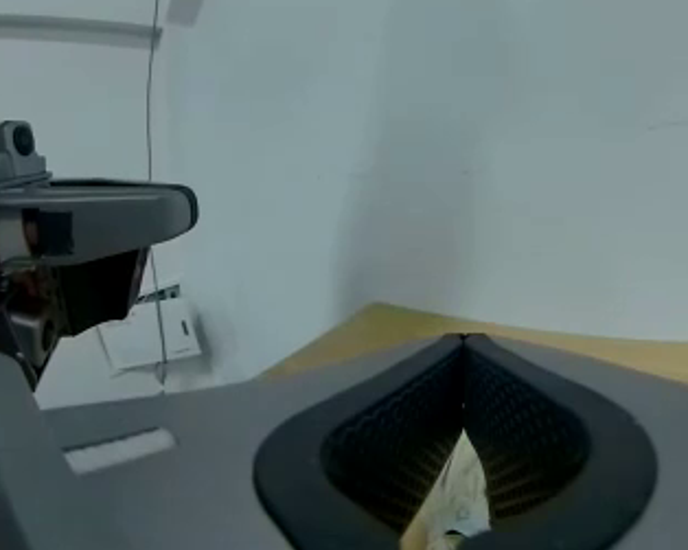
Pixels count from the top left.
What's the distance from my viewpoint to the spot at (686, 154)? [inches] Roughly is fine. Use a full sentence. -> Measured from the camera, the spot at (686, 154) is 9 in away.
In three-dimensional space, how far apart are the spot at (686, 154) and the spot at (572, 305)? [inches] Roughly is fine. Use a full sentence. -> In the real scene, the spot at (686, 154) and the spot at (572, 305) are separated by 10 in, point to point.
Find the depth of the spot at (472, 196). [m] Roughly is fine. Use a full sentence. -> The z-distance from the camera to the spot at (472, 196) is 0.46 m.
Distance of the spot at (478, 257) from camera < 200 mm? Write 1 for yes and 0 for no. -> 0
